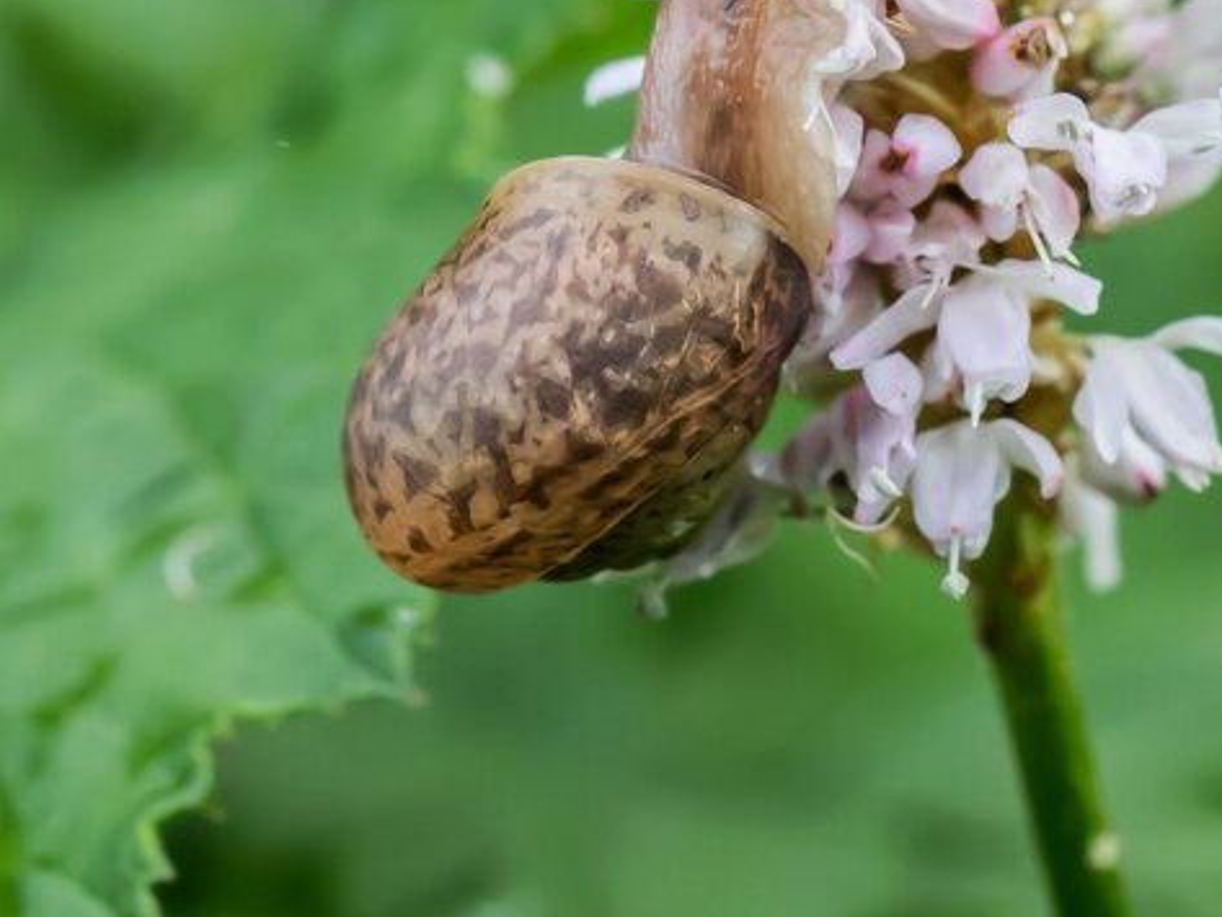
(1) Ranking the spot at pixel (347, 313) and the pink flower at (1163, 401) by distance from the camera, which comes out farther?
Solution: the spot at pixel (347, 313)
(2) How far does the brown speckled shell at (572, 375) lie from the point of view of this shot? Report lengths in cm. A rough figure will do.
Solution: 9 centimeters
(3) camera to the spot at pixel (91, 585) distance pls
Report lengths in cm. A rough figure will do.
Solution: 11 centimeters
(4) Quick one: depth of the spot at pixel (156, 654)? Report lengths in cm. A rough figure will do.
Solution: 11 centimeters
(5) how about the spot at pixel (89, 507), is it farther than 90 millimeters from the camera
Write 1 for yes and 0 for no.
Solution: 1
